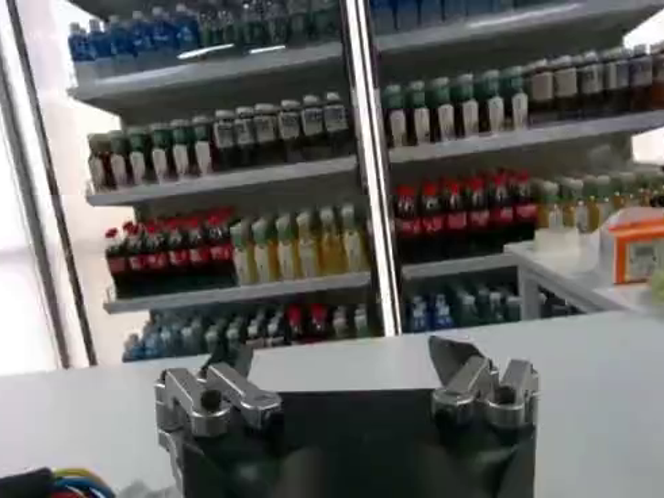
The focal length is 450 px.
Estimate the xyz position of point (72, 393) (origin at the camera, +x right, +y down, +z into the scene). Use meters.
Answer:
(-0.362, 0.200, 0.614)

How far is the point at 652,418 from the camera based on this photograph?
15.21 inches

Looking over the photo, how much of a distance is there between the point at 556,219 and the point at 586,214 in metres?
0.088

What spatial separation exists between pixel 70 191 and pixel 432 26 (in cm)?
172.8

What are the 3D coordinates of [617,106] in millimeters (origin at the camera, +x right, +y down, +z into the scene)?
(864, -431, 1352)

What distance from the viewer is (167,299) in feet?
4.735

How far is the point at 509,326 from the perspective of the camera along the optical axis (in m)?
0.635

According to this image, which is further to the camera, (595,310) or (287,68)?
(287,68)

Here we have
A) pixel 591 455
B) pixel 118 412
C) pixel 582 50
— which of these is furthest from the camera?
pixel 582 50

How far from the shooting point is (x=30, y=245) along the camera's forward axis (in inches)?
83.86

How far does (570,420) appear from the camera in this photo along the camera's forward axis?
1.320ft

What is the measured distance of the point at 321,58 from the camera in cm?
138.4

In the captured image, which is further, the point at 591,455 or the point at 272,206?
the point at 272,206

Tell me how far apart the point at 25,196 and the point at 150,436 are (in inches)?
82.49

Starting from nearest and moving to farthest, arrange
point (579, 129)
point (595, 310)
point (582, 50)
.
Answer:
point (595, 310), point (579, 129), point (582, 50)

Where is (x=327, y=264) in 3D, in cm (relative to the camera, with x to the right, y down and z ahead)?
(-1.4, 5.0, 142.1)

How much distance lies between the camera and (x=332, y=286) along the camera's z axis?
1393mm

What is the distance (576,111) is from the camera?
135.7 centimetres

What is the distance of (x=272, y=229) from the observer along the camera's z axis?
1465mm

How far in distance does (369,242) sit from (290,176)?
32.6 centimetres

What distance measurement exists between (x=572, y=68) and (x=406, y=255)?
0.735 meters

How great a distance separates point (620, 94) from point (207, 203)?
4.667 feet

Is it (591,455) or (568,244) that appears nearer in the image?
(591,455)
